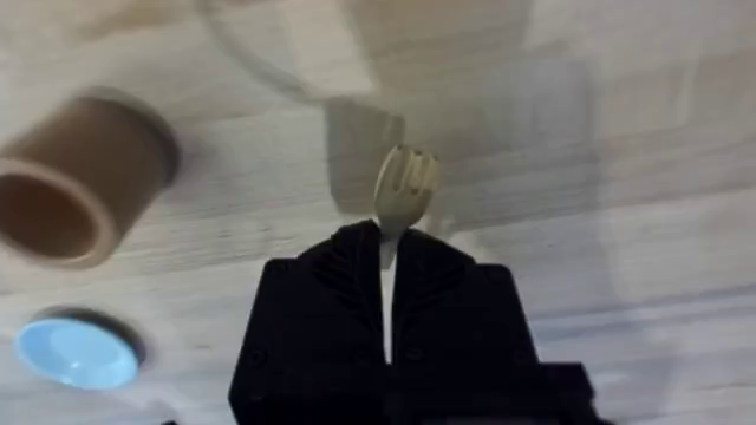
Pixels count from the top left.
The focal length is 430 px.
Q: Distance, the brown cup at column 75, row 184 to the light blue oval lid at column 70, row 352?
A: ~21.8 cm
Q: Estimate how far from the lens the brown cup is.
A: ~16.4 cm
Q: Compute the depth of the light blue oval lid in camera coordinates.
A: ~31.3 cm
